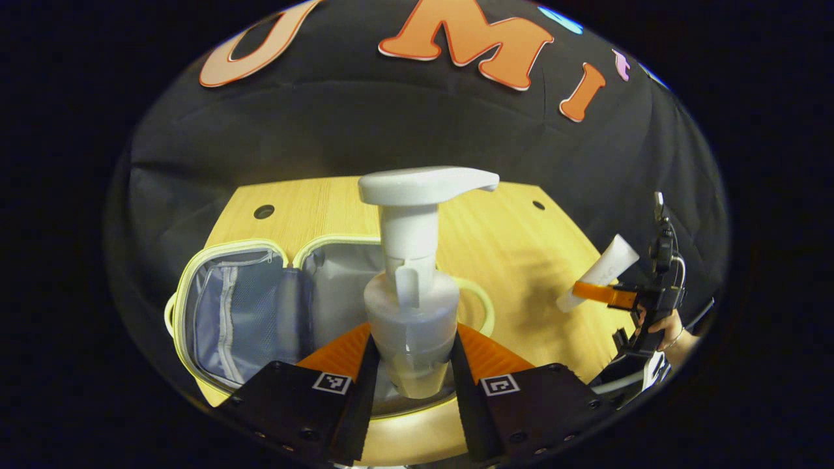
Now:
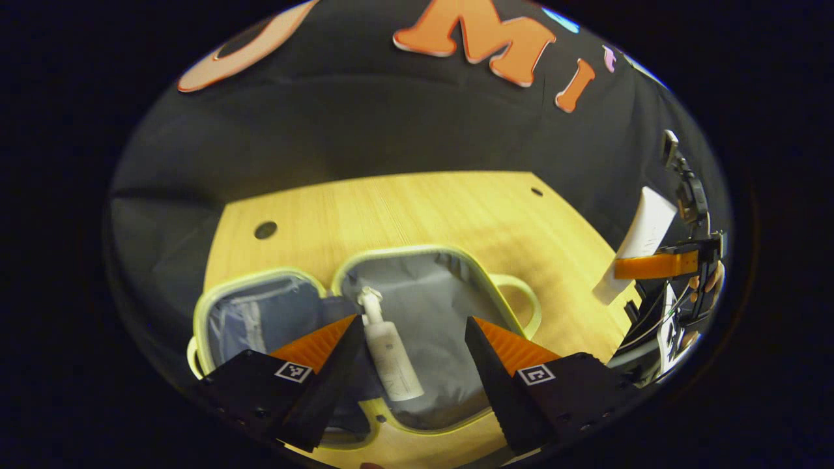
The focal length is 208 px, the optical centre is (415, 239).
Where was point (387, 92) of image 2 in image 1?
[385, 97]
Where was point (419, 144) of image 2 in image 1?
[414, 147]
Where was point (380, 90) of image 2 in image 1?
[379, 95]
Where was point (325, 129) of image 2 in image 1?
[328, 127]
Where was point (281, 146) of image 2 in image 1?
[288, 138]
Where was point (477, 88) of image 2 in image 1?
[468, 92]
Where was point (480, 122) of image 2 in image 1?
[477, 129]
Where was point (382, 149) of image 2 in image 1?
[378, 149]
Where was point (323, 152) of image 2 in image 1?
[324, 148]
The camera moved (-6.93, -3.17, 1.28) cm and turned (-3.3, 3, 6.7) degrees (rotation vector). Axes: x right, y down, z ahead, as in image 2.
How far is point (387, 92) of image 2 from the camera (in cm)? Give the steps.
Match in image 1: (385, 97)
Lens distortion: too large to triangulate
Depth by eye ~ 31.1 cm
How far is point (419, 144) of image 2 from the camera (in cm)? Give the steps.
Match in image 1: (414, 147)
Lens distortion: too large to triangulate
Depth by eye ~ 46.3 cm
